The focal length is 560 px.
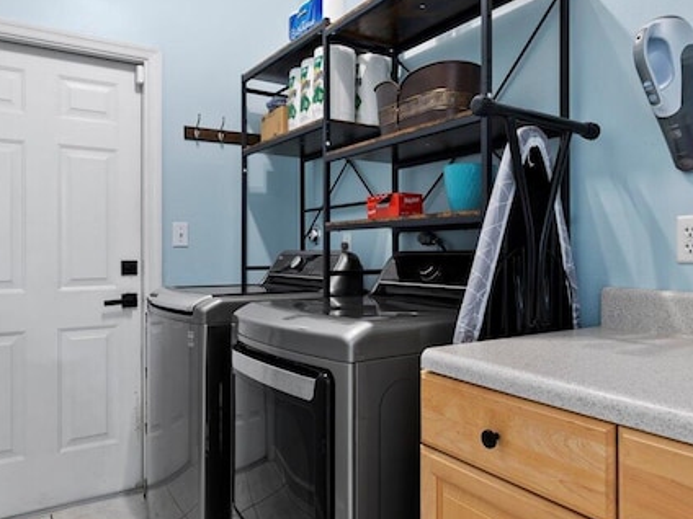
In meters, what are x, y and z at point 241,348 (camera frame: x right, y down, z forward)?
(-0.29, 0.25, 1.62)

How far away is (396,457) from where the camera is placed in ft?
4.11

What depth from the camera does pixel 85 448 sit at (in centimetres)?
261

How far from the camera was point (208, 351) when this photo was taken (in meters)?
1.87

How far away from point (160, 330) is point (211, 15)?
1.66 meters

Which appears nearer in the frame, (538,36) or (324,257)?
(538,36)

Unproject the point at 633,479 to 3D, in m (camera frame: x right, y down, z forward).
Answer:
(0.39, 0.30, 0.74)

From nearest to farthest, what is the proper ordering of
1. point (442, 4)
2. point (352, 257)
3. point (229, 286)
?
point (442, 4) → point (352, 257) → point (229, 286)

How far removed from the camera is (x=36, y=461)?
2514mm

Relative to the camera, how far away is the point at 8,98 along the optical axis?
2475mm

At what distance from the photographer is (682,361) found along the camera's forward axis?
38.6 inches

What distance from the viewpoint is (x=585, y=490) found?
0.80 m

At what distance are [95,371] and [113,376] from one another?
8cm

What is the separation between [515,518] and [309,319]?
65 cm

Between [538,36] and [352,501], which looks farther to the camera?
[538,36]

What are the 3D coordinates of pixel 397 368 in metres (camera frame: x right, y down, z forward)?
(0.12, 0.24, 1.26)

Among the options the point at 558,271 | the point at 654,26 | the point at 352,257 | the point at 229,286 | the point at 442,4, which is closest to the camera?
the point at 654,26

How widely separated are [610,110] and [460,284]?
65cm

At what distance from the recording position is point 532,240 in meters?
1.36

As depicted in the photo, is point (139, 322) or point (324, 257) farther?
point (139, 322)

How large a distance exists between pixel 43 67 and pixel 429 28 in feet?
5.49

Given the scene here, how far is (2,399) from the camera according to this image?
8.06 ft

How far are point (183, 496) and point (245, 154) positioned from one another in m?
1.54
